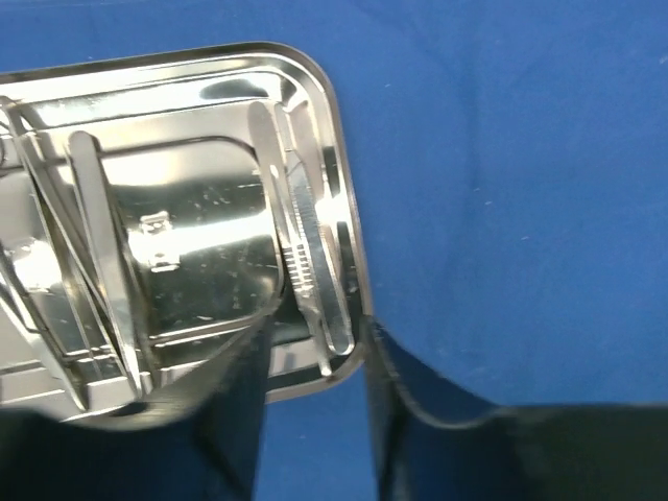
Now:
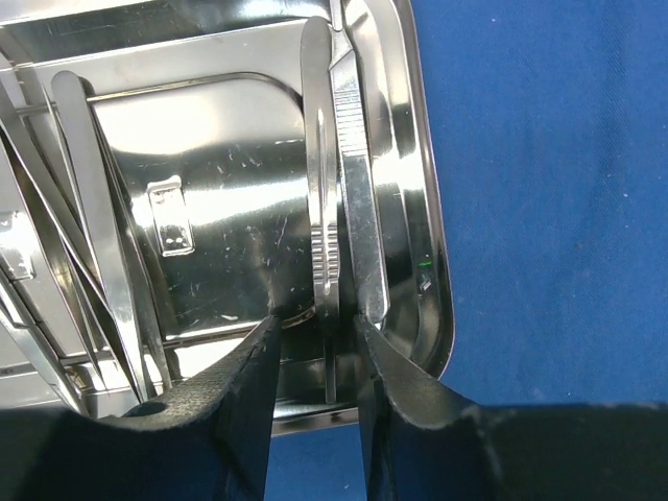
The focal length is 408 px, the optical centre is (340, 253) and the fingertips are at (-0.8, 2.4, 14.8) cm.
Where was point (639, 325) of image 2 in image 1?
[508, 294]
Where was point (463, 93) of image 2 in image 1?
[369, 137]
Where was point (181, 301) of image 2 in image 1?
[166, 306]
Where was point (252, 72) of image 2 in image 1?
[218, 136]
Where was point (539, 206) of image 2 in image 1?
[429, 213]
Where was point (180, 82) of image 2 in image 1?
[165, 142]
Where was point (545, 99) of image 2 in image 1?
[427, 138]
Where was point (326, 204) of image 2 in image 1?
[290, 232]
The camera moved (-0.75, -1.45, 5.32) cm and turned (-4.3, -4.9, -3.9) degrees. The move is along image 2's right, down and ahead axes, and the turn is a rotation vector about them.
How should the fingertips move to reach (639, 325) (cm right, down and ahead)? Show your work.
In image 1: (508, 294)
Lens distortion: small
Corrected for the turn = (508, 294) rotated by (4.3, 4.9, 3.9) degrees = (547, 277)
Parallax in x = 547 - 639 = -92 px
Pixels from centre = 547 - 340 = 207 px
Depth = (focal length * move right - pixels from centre * move ahead) / parallax = (408 * (-0.75) - 207 * 5.32) / (-92) = (-306 - 1101.24) / (-92) = -1407.24 / (-92) = 15.3 cm
Right of the camera ≈ 11.4 cm
Down from the camera ≈ 2.7 cm
From the fingertips = (right, down, depth) - fingertips = (11.4, 2.7, 15.3) - (-0.8, 2.4, 14.8) = (12.2, 0.3, 0.5) cm
If I closed now, would that point be between the fingertips? no
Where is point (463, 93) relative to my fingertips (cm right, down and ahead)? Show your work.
In image 1: (369, 137)
Lens distortion: small
Corrected for the turn = (369, 137) rotated by (4.3, 4.9, 3.9) degrees = (415, 105)
Parallax in x = 415 - 463 = -48 px
Pixels from centre = 415 - 340 = 75 px
Depth = (focal length * move right - pixels from centre * move ahead) / parallax = (408 * (-0.75) - 75 * 5.32) / (-48) = (-306 - 399) / (-48) = -705 / (-48) = 14.7 cm
Right of the camera = (x - centre x) * depth / focal length = (463 - 340) * 14.7 / 408 = 4.4 cm
Down from the camera = (y - centre y) * depth / focal length = (93 - 253) * 14.7 / 408 = -5.8 cm
From the fingertips = (right, down, depth) - fingertips = (4.4, -5.8, 14.7) - (-0.8, 2.4, 14.8) = (5.2, -8.2, -0.1) cm
If I closed now, would that point be between the fingertips? no
